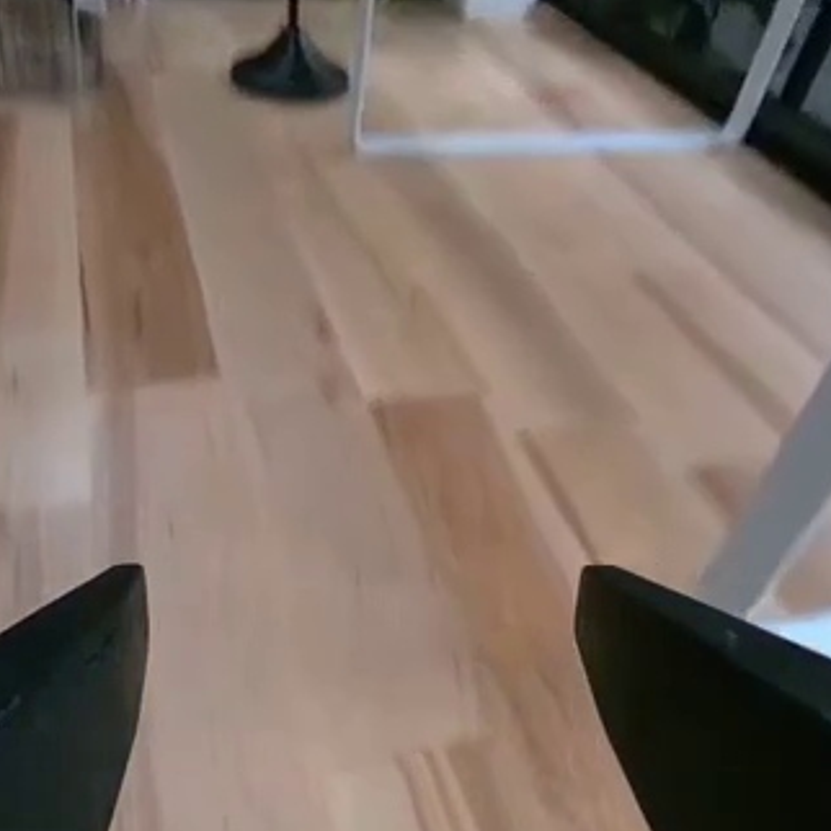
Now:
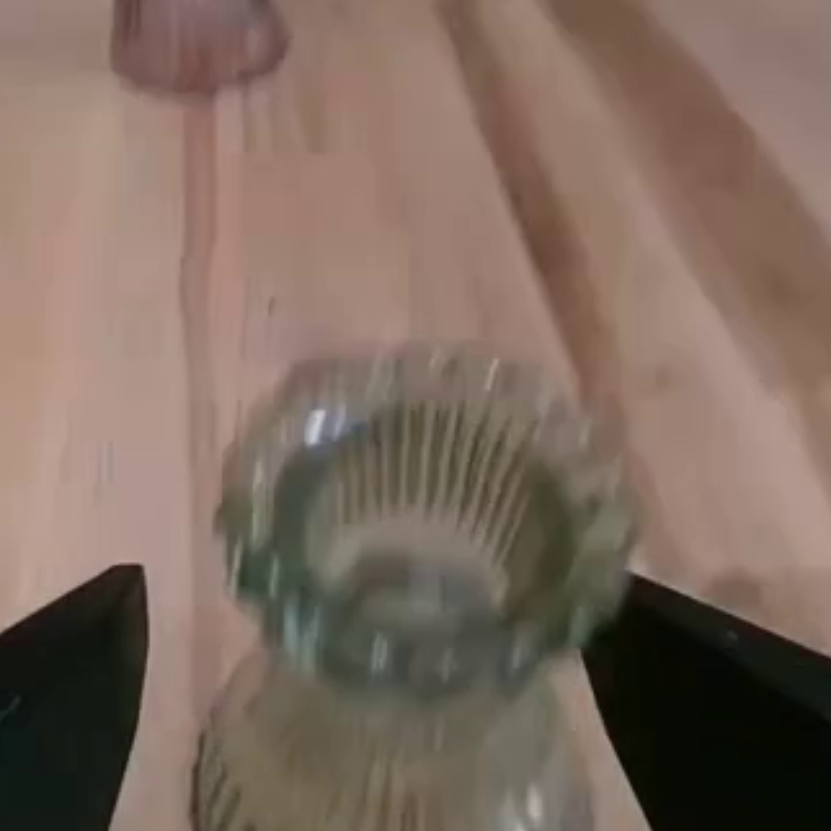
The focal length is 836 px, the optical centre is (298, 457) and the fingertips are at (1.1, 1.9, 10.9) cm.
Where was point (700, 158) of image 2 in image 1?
[131, 235]
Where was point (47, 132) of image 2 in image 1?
out of view
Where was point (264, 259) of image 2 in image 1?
out of view
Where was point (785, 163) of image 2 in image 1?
[192, 241]
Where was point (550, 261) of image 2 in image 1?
out of view
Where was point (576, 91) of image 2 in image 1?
[60, 189]
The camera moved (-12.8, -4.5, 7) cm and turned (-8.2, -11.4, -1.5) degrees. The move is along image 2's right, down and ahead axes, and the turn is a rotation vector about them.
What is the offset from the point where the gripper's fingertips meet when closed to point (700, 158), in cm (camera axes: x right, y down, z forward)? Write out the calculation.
Match in image 1: (131, 235)
Lens distortion: small
Corrected for the turn = (131, 235) rotated by (8.2, 11.4, 1.5) degrees = (303, 104)
Shift in x = 303 - 700 = -397 px
Pixels from centre = 303 - 298 = 5 px
Depth = (focal length * move right - pixels from centre * move ahead) / shift = (836 * (-12.8) - 5 * 7) / (-397) = (-10700.8 - 35) / (-397) = -10735.8 / (-397) = 27.0 cm
Right of the camera = (x - centre x) * depth / focal length = (700 - 298) * 27.0 / 836 = 13.0 cm
Down from the camera = (y - centre y) * depth / focal length = (158 - 457) * 27.0 / 836 = -9.7 cm
From the fingertips = (right, down, depth) - fingertips = (13.0, -9.7, 27.0) - (1.1, 1.9, 10.9) = (11.9, -11.6, 16.1) cm
Would the fingertips close on that exact spot? no
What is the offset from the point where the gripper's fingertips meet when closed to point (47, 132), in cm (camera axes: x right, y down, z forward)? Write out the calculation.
Match in image 1: out of view, so can't triangulate
Estimated depth ≈ 29.4 cm
Right of the camera = (x - centre x) * depth / focal length = (47 - 298) * 29.4 / 836 = -8.8 cm
Down from the camera = (y - centre y) * depth / focal length = (132 - 457) * 29.4 / 836 = -11.4 cm
From the fingertips = (right, down, depth) - fingertips = (-8.8, -11.4, 29.4) - (1.1, 1.9, 10.9) = (-9.9, -13.3, 18.5) cm
Would the fingertips close on that exact spot? no
